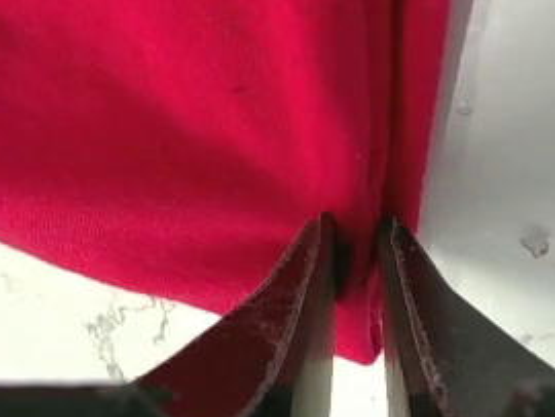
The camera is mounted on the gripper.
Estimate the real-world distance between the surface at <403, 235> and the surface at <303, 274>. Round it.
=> The distance of the surface at <403, 235> from the surface at <303, 274> is about 1 in.
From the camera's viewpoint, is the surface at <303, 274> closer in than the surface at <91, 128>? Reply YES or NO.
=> YES
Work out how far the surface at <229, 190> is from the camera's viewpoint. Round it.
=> The surface at <229, 190> appears at a camera distance of 6 in.
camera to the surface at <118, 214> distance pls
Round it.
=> Seen from the camera, the surface at <118, 214> lies at a depth of 7 in.
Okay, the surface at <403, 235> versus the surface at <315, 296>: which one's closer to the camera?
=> Comparing the surface at <403, 235> with the surface at <315, 296>, the nearer to the camera is the surface at <315, 296>.
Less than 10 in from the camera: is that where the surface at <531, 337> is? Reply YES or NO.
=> YES
